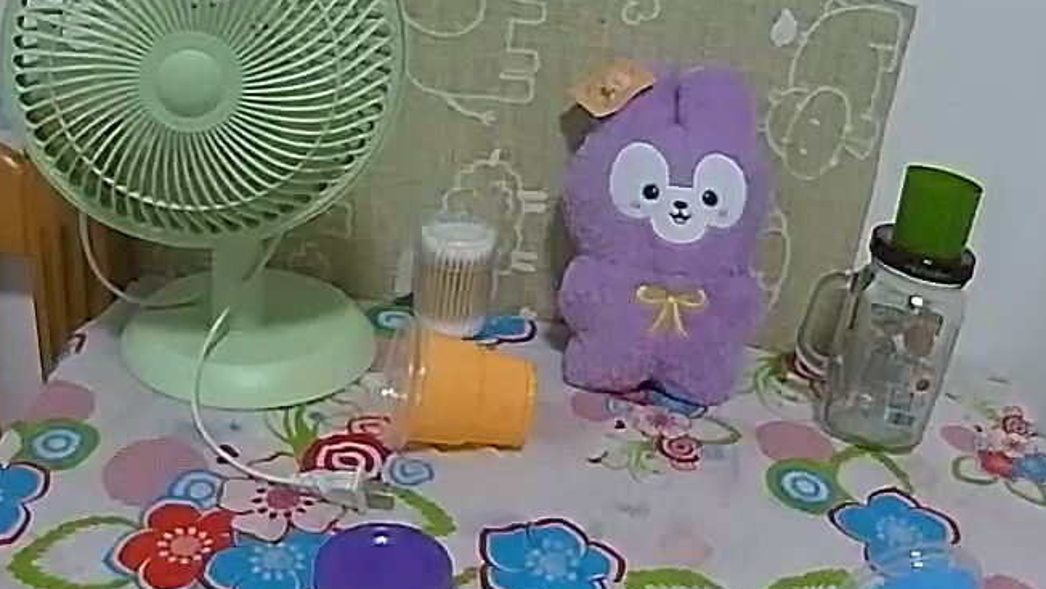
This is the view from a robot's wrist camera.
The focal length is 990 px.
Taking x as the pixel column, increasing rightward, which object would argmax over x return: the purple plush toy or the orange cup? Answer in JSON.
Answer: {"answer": "the purple plush toy"}
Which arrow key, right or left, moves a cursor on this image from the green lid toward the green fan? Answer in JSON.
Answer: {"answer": "left"}
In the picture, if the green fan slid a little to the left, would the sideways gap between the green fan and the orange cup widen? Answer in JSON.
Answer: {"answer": "yes"}
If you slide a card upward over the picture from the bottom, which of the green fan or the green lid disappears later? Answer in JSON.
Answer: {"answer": "the green fan"}
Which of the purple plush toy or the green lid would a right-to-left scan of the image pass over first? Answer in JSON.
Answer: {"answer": "the green lid"}
